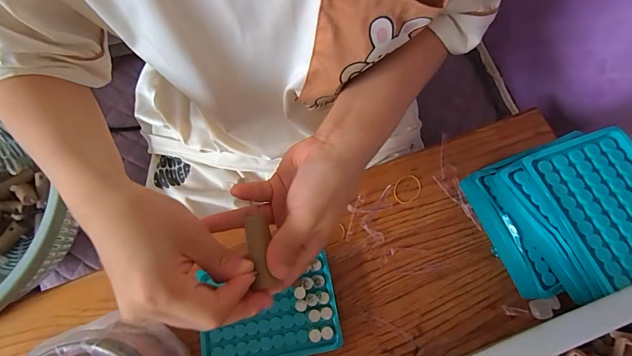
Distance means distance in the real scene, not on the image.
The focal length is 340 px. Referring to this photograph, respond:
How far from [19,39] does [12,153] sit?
291 mm

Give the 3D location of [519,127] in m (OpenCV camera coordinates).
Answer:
(0.243, -0.061, 0.403)

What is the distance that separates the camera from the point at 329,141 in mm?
245

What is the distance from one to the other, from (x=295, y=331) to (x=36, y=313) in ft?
0.882

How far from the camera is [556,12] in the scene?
412 millimetres

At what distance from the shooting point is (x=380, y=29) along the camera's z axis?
0.779ft

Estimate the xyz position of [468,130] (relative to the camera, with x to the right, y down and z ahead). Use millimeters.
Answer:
(229, -72, 509)

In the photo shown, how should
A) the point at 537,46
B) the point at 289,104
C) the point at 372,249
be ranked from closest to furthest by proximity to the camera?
the point at 289,104, the point at 372,249, the point at 537,46

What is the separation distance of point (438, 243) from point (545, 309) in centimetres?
11.8

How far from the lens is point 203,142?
1.218ft

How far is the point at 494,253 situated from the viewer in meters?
0.361

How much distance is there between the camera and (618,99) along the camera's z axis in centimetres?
37.0

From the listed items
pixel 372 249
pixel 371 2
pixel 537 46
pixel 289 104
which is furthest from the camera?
pixel 537 46

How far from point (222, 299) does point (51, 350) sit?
17.0cm

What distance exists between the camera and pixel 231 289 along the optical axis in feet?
0.670

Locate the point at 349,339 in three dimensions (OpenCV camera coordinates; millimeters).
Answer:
(33, 161, 337)

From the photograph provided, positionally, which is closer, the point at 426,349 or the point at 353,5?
the point at 353,5

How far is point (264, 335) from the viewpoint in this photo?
1.061ft

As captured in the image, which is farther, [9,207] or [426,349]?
[9,207]

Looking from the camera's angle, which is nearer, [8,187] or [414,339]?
[414,339]

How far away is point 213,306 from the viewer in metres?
0.191

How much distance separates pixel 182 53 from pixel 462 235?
0.325 meters

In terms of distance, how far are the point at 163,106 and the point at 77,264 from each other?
266 millimetres
